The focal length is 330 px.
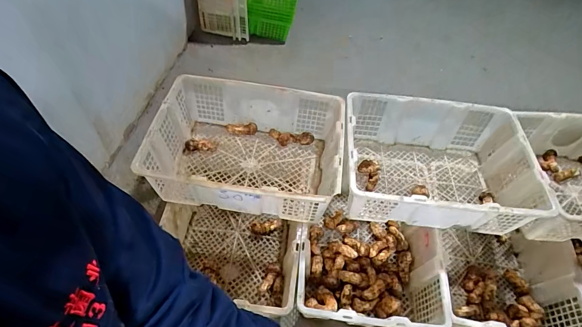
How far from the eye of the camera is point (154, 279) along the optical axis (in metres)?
0.32

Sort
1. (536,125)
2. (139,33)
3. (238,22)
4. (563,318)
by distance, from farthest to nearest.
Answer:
(238,22)
(139,33)
(536,125)
(563,318)

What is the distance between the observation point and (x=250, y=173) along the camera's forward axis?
95.0 cm

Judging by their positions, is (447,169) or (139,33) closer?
(447,169)

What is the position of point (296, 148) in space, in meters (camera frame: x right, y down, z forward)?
(0.017, -0.046, 1.013)

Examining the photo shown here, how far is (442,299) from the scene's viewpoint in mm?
798

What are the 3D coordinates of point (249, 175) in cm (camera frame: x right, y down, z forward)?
(-11.7, 3.5, 94.7)

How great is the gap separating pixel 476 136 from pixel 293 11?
792mm

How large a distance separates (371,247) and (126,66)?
1.02 metres

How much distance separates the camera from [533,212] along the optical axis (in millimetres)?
752

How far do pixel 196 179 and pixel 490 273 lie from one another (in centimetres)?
86.9

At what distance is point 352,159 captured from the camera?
813 mm

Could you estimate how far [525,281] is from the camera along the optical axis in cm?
95.7

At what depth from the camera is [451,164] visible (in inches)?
39.64

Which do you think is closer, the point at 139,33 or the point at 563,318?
the point at 563,318

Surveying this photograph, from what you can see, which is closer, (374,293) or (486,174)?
(374,293)

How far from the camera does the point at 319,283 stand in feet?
3.05

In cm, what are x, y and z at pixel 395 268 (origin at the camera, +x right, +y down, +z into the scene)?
(30.4, 30.4, 96.9)

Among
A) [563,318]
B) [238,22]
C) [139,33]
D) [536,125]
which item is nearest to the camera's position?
[563,318]

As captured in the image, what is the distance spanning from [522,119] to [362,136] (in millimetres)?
460

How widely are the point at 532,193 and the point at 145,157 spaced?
943 millimetres

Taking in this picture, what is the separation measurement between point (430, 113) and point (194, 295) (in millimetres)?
856

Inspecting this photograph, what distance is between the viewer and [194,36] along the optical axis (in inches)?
62.73
